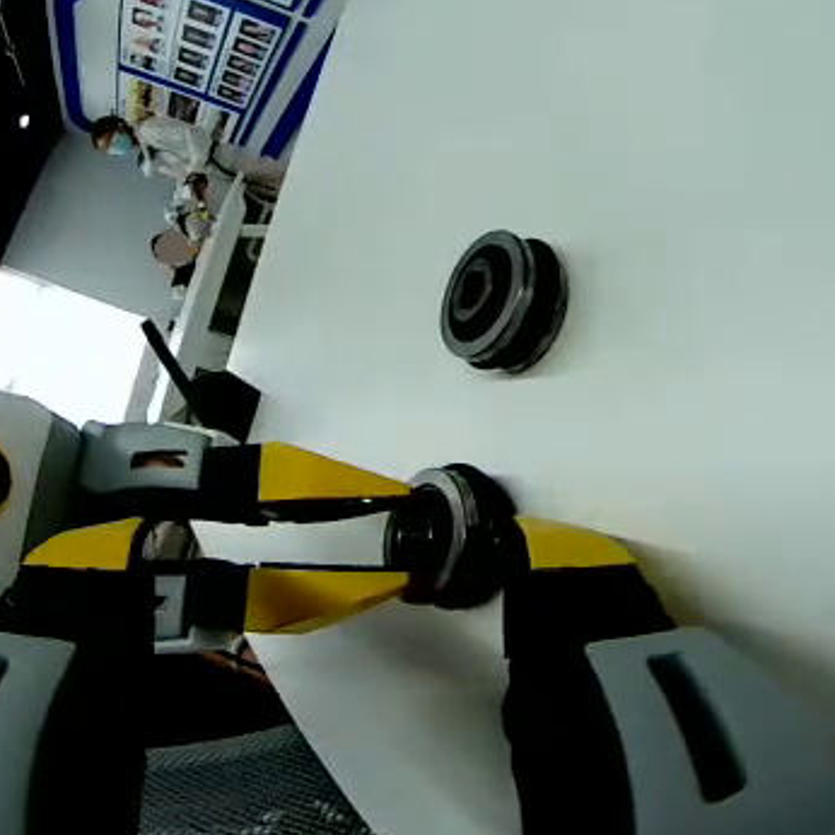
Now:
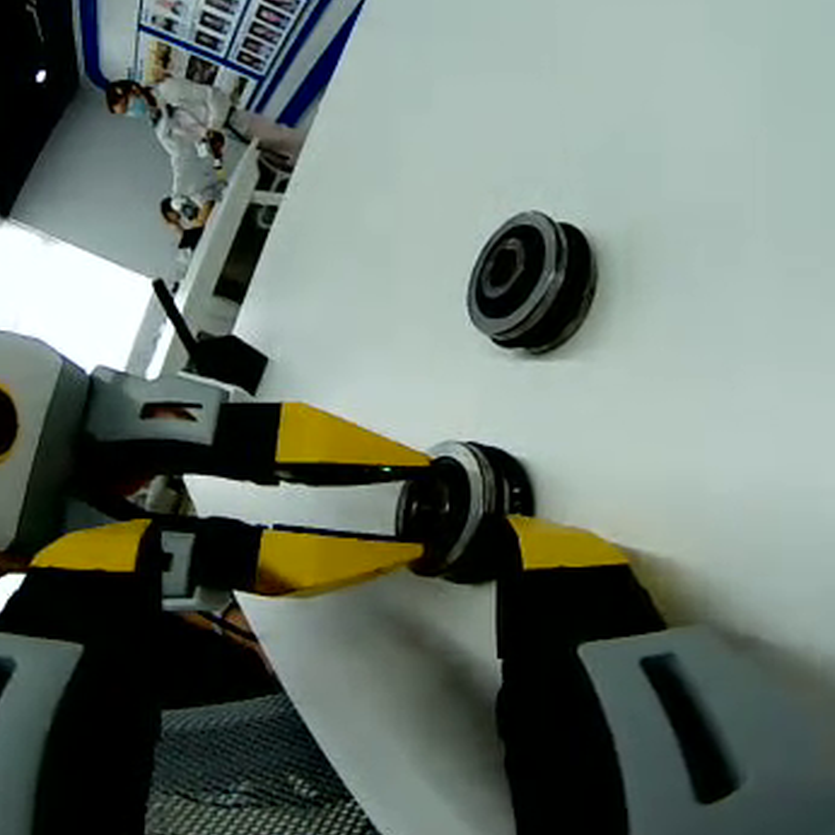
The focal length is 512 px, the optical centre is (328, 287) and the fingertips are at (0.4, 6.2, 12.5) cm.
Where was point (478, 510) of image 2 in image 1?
[461, 536]
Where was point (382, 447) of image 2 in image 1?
[362, 479]
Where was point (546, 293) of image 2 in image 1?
[516, 311]
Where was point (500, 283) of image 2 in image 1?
[470, 305]
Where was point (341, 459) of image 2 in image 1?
[322, 494]
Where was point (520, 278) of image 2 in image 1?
[489, 299]
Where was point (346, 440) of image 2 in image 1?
[326, 475]
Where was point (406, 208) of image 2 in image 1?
[381, 236]
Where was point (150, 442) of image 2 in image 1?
[141, 491]
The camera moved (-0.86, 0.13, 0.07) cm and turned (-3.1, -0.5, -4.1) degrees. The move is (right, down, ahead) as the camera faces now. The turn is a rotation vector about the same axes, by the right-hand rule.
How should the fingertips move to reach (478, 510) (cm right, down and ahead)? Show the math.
In image 1: (461, 536)
Lens distortion: too large to triangulate
Estimated depth ≈ 12.0 cm
Right of the camera ≈ 3.9 cm
Down from the camera ≈ 5.8 cm
Offset = (right, down, depth) − fingertips = (3.9, 5.8, 12.0) − (0.4, 6.2, 12.5) = (3.5, -0.4, -0.5) cm
Between the fingers? maybe
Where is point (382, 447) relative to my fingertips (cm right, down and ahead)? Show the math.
In image 1: (362, 479)
Lens distortion: small
With the camera's turn undone = (362, 479) rotated by (3.1, 0.5, 4.1) degrees = (353, 450)
Parallax in x = 353 − 382 = -29 px
Pixels from centre = 353 − 328 = 25 px
Depth = (focal length × move right − pixels from centre × move ahead) / parallax = (512 × (-0.86) − 25 × 0.07) / (-29) = (-440.32 − 1.75) / (-29) = -442.07 / (-29) = 15.2 cm
Right of the camera ≈ 1.7 cm
Down from the camera ≈ 5.0 cm
Offset = (right, down, depth) − fingertips = (1.7, 5.0, 15.2) − (0.4, 6.2, 12.5) = (1.3, -1.2, 2.7) cm
Between the fingers? no
